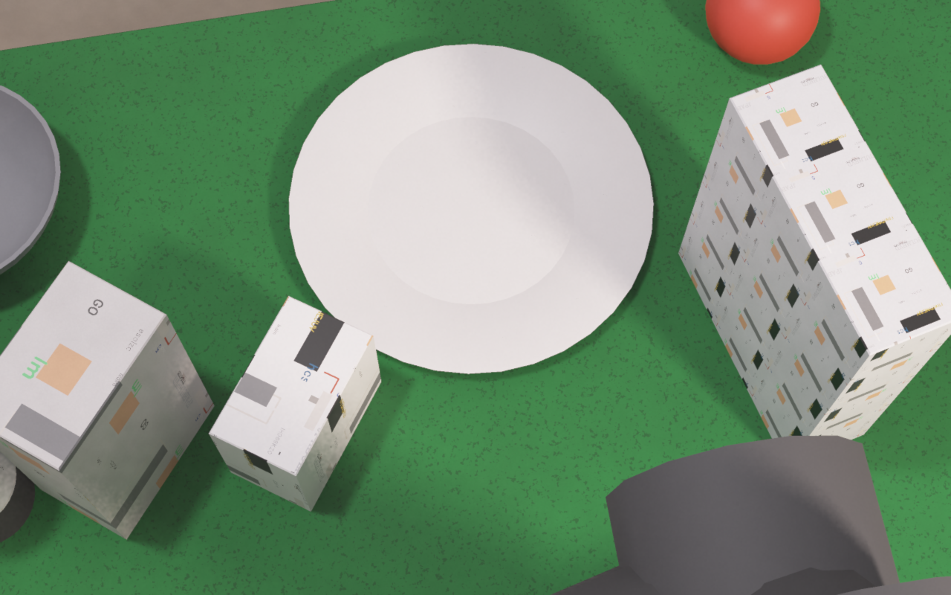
Operator: What distance separates the surface at (779, 74) from the camera, in cm? Roughly is fine.
Robot: 99cm
Operator: I need to know if the box at (98, 399) is closer than 43cm to the camera.
Robot: No
Operator: How far do you reckon the plate at (471, 208) is from the box at (98, 399), in cm? Roughly is fine.
Robot: 30cm
Operator: dist the surface at (489, 367) to the surface at (304, 491), in cm? Roughly is fine.
Robot: 14cm
Operator: What's the depth to the plate at (471, 208), in cm? Roughly is fine.
Robot: 95cm
Operator: In this picture, how far from the camera is the surface at (671, 239), in cm? Roughly is fine.
Robot: 95cm
Operator: how far is the surface at (779, 74) from the surface at (335, 343) in real life
Report lengths in cm. Roughly is fine.
Robot: 37cm
